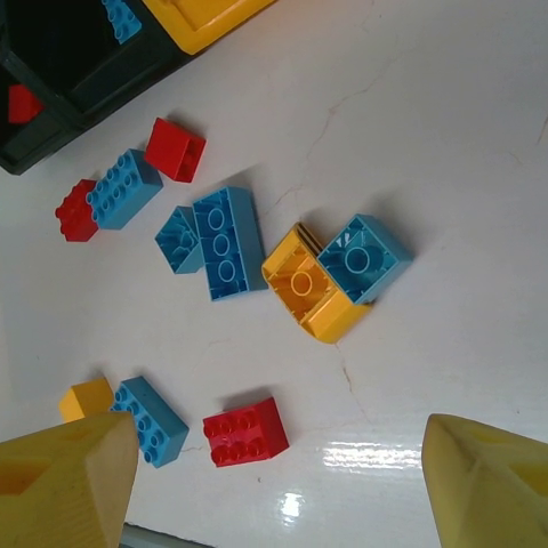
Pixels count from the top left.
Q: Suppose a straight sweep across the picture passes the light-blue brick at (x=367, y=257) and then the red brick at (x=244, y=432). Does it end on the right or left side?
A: Left.
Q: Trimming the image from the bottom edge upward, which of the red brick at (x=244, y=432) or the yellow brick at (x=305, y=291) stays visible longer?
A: The yellow brick.
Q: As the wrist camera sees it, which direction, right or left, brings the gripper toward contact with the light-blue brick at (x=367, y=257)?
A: Right.
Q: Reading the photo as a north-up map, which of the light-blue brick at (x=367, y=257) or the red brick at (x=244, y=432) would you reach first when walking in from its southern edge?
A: The red brick.
